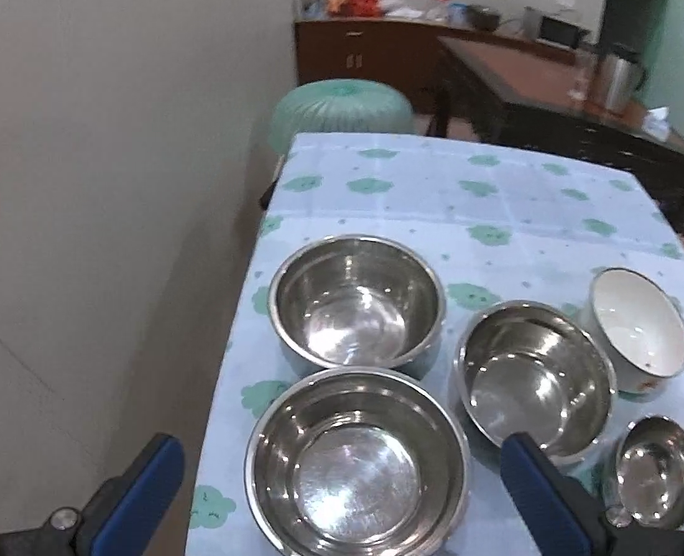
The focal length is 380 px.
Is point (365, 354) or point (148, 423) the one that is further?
point (148, 423)

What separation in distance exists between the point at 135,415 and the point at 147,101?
59.3 centimetres

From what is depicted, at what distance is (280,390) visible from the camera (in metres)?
0.363

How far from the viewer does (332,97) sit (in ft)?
4.240

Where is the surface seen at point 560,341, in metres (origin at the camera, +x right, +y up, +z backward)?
(0.235, -0.062, -0.357)

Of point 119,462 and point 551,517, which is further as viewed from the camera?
point 119,462

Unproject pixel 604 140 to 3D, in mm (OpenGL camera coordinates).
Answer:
(789, 449, -903)

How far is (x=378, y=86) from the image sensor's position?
4.620ft

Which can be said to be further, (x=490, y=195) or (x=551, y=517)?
(x=490, y=195)

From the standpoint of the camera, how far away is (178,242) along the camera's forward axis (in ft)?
2.628

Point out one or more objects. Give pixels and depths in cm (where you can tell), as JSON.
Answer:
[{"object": "white enamel bowl", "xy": [638, 329], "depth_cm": 40.5}, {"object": "blue-green tablecloth", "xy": [476, 196], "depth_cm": 59.1}, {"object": "dark wooden table", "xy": [569, 109], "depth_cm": 91.6}, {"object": "green round stool", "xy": [342, 112], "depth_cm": 123.9}, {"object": "sideboard", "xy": [370, 46], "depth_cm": 234.9}, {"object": "small steel bowl", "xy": [657, 471]}]

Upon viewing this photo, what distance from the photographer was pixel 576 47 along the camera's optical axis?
84.23 inches

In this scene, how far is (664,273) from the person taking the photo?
0.479 m

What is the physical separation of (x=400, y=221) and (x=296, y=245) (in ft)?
0.500

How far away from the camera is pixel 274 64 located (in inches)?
67.74

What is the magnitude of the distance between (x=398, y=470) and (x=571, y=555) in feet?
0.870

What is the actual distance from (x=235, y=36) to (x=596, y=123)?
1.172 meters

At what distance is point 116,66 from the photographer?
19.33 inches
